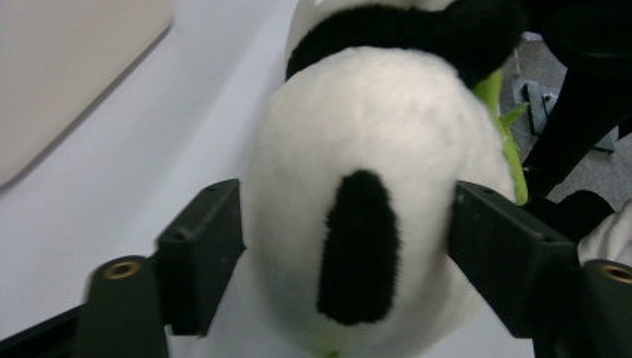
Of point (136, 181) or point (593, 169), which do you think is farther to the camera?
point (593, 169)

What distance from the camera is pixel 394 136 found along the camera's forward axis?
4.52 inches

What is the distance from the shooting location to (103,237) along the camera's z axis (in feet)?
0.672

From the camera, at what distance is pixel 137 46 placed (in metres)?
0.283

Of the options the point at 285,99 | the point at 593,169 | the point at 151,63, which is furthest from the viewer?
the point at 593,169

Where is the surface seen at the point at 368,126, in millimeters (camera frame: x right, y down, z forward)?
(19, -19, 116)

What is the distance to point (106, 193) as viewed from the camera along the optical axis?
0.729 feet

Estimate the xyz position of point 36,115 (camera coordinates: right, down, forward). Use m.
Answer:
(-0.188, -0.043, 0.217)

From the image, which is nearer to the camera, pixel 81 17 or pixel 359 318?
pixel 359 318

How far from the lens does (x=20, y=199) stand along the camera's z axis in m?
0.215

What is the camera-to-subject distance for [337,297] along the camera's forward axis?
9.6 cm

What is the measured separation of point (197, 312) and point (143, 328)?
2.1 cm

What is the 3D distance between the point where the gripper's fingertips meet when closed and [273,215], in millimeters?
25

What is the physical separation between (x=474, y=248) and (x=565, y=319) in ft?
0.082

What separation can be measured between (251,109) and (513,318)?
0.243 m

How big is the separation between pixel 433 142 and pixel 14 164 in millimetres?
261

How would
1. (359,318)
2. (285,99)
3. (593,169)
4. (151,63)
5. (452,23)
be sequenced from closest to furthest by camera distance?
1. (359,318)
2. (285,99)
3. (452,23)
4. (151,63)
5. (593,169)

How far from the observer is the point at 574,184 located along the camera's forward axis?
1.102 m

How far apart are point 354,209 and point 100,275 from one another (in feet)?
0.202

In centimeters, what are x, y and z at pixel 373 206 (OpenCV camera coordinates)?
(1.6, 0.8, 9.1)

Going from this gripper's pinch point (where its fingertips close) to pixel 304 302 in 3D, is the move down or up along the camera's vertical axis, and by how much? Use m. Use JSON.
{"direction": "down", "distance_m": 0.031}

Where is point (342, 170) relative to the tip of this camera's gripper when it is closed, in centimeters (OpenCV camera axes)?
(0.0, -1.0, 0.1)

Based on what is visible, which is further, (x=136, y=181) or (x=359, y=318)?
(x=136, y=181)

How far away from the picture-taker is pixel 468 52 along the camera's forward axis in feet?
0.486

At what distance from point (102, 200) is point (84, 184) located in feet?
0.068

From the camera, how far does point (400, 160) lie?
111 millimetres

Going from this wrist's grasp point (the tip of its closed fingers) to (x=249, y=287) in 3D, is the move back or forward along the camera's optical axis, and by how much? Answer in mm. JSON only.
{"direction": "forward", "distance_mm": 21}
